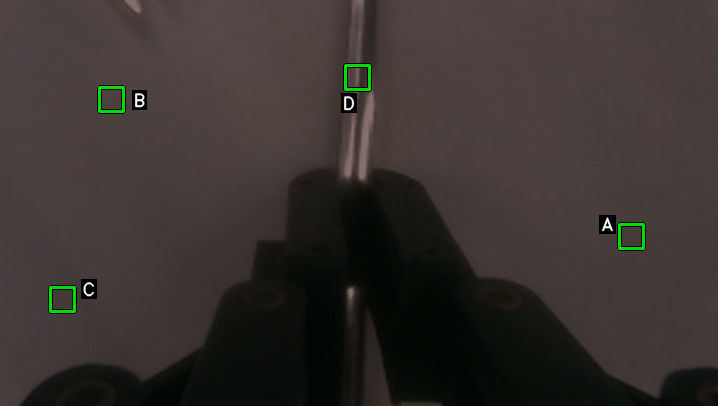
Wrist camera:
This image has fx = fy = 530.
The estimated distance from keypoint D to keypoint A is 6.6 cm.
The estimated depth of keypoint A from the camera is 11.8 cm.
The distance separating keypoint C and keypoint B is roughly 4.4 cm.
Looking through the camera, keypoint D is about 10.8 cm away.
